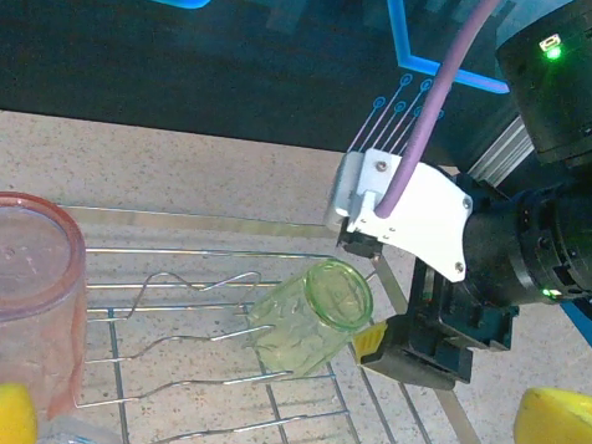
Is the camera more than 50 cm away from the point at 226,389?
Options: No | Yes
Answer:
No
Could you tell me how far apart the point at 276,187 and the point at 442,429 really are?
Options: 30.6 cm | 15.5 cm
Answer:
30.6 cm
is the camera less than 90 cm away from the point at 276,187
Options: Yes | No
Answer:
Yes
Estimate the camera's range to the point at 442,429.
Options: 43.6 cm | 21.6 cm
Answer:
43.6 cm
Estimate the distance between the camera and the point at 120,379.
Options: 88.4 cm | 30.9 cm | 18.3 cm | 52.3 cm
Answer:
30.9 cm
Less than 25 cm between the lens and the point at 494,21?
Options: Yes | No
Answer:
No
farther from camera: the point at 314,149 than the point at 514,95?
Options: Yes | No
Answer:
Yes
